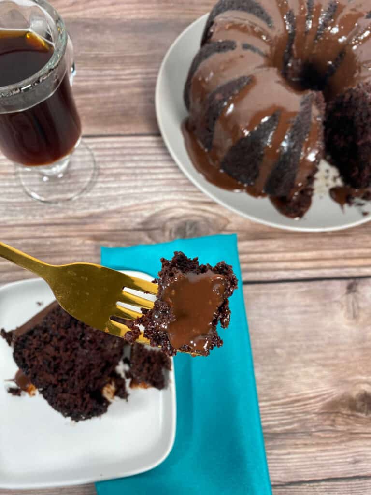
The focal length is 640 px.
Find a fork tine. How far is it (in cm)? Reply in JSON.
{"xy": [123, 330], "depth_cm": 26.7}
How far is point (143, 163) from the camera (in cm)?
38.5
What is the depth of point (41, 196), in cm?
37.6
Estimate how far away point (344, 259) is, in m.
0.37
